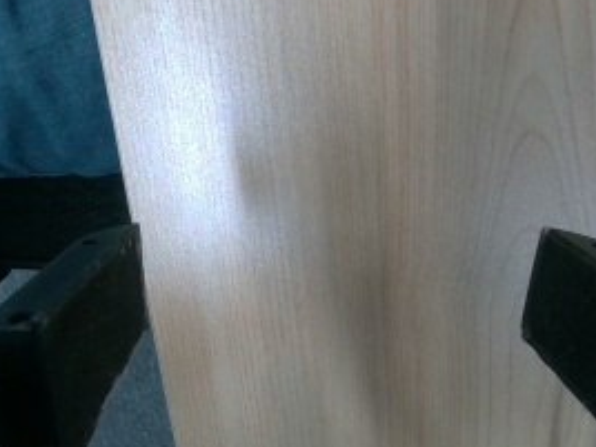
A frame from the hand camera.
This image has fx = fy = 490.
- farther of the spot at <468, 365> and the spot at <354, 14>: the spot at <468, 365>
- the spot at <274, 14> depth (from camera): 0.139 meters
- Euclidean distance the spot at <243, 27> to the spot at <274, 14>: 0.010 meters
- range to the spot at <510, 199>: 0.150 meters
- camera depth of the spot at <183, 67>: 0.144 meters
- depth reading for the spot at <272, 123>: 0.147 meters
- the spot at <243, 27> camera distance: 0.140 meters
